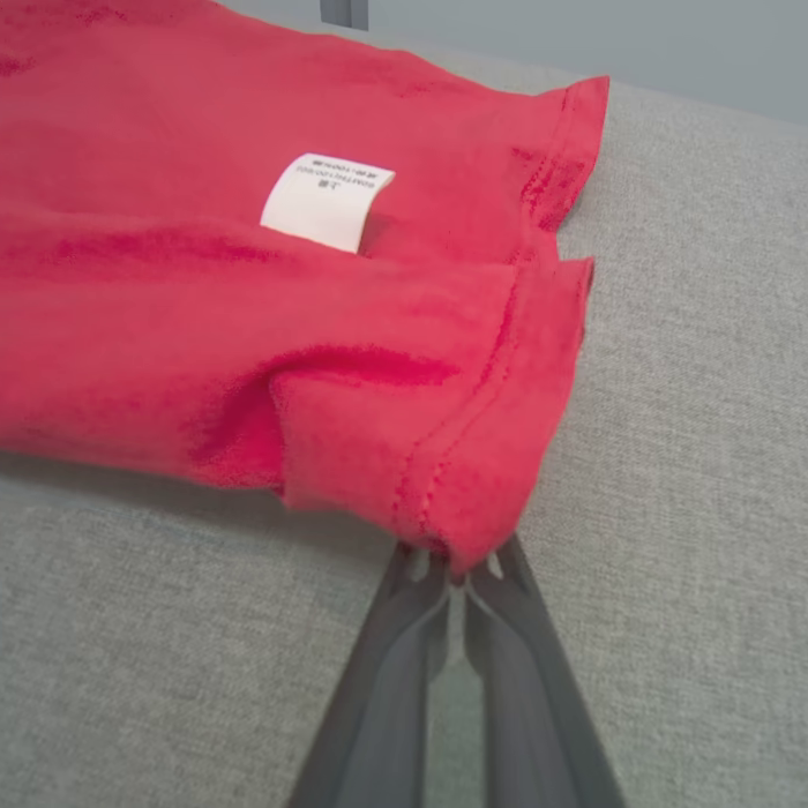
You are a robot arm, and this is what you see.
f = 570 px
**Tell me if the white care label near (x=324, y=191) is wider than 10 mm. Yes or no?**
Yes.

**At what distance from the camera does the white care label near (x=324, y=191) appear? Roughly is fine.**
Approximately 139 mm.

